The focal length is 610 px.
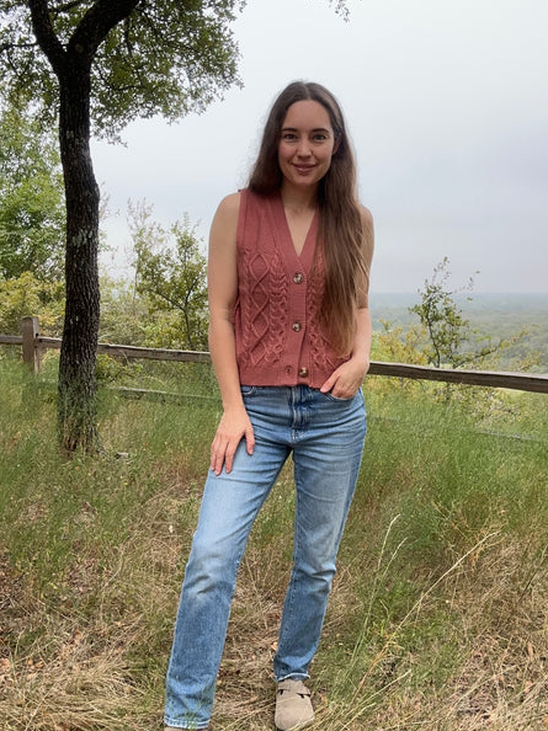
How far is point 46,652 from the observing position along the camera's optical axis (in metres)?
2.49

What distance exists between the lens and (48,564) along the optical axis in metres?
2.79

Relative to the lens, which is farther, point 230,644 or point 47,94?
point 47,94

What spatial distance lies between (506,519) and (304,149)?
219 cm

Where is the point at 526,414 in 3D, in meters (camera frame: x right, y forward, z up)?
(2.31, 5.57, -0.44)

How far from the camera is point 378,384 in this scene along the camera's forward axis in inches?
343

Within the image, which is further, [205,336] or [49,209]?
[49,209]

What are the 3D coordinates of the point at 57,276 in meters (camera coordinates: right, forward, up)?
(-7.39, 21.18, 3.05)

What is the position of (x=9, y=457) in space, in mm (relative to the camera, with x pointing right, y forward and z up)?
(-1513, 3551, -525)

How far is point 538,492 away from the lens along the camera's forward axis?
337cm

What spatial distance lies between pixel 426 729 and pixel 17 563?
190 cm

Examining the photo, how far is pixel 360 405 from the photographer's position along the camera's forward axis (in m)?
2.01

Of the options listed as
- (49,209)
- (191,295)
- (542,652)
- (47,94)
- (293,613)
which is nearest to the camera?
(293,613)

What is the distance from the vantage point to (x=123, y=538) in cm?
318

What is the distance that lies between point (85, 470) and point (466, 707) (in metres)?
2.41

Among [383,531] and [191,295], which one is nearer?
[383,531]

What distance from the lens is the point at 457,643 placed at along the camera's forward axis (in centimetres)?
248

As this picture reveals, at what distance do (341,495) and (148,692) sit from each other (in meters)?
1.04

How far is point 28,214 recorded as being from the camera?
867 inches

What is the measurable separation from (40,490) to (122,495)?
0.45 metres

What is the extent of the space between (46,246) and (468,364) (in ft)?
55.7

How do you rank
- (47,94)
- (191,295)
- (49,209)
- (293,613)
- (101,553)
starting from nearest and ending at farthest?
(293,613), (101,553), (47,94), (191,295), (49,209)

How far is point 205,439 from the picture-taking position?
4628 mm
